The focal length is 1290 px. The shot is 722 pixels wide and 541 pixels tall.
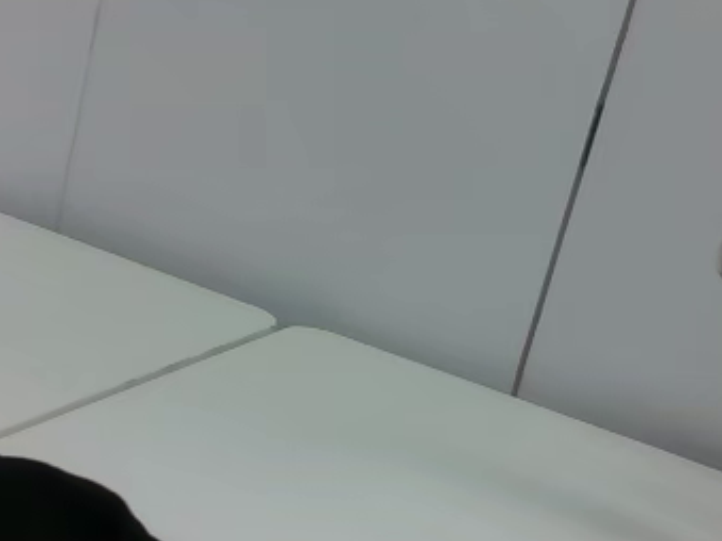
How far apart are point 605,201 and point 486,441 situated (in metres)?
0.191

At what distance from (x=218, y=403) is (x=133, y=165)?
11.86 inches

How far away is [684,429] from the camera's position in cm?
86.9

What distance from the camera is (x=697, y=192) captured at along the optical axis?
2.784ft

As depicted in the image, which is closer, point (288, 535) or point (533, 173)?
point (288, 535)

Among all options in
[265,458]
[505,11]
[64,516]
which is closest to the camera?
[64,516]

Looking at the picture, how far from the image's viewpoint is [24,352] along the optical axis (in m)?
0.715

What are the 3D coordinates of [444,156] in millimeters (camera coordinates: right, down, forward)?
(56, -78, 894)

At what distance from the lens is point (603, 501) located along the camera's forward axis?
73.4 cm

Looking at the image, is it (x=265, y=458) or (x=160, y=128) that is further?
(x=160, y=128)

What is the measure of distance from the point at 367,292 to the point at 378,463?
0.791 ft

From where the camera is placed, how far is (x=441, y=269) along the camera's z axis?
90.6 centimetres

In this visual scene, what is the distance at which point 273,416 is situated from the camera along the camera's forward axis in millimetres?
726

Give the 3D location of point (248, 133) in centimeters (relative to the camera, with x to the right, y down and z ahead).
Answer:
(-8.1, -9.9, 93.3)

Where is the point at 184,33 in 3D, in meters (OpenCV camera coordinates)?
(-0.128, -0.173, 0.936)

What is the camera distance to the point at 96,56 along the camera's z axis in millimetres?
959

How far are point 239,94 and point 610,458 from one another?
1.183 feet

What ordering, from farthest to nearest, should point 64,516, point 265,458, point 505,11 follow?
point 505,11, point 265,458, point 64,516

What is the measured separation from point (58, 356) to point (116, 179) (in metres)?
0.274

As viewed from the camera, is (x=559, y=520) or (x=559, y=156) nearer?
(x=559, y=520)

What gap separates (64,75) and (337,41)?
0.714ft

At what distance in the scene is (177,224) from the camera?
0.960 meters

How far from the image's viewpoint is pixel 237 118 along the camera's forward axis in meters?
0.934
